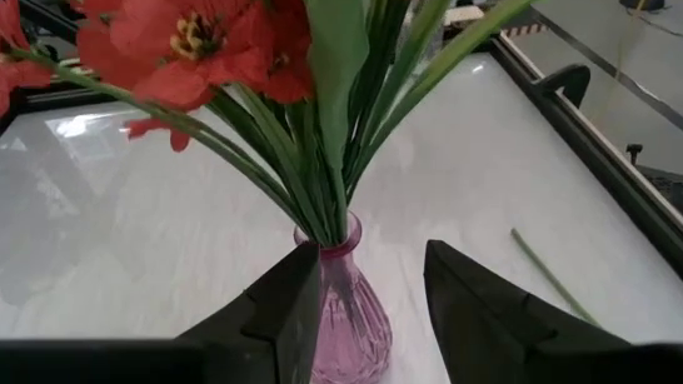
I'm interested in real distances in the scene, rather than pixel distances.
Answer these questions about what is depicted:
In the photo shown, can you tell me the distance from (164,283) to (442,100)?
15.76 inches

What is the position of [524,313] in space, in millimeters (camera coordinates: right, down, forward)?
(30, 20, 67)

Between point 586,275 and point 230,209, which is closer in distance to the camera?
point 586,275

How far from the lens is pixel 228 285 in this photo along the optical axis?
356mm

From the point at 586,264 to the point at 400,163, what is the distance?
0.668ft

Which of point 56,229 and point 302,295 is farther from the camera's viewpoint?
point 56,229

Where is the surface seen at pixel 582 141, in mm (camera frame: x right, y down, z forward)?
(264, -55, 444)

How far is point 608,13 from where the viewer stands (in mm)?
2664

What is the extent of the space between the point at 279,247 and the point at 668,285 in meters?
0.327

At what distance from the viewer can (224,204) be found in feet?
1.411

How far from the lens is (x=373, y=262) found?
36.1 centimetres

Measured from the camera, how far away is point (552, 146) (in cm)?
45.7

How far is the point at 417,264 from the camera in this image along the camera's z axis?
358mm

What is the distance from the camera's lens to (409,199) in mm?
416

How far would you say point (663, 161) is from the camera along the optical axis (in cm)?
162.8

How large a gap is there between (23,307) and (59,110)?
0.363 m

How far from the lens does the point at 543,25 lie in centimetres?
261.1

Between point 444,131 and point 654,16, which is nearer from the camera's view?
point 444,131

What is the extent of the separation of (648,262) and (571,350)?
0.368m

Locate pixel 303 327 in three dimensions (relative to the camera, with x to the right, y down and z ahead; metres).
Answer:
(-0.008, 0.027, 0.080)

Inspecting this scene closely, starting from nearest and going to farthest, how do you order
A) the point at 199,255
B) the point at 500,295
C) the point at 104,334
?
the point at 500,295
the point at 104,334
the point at 199,255

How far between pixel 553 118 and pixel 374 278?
309 mm

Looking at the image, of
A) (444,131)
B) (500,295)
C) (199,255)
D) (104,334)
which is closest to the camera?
(500,295)
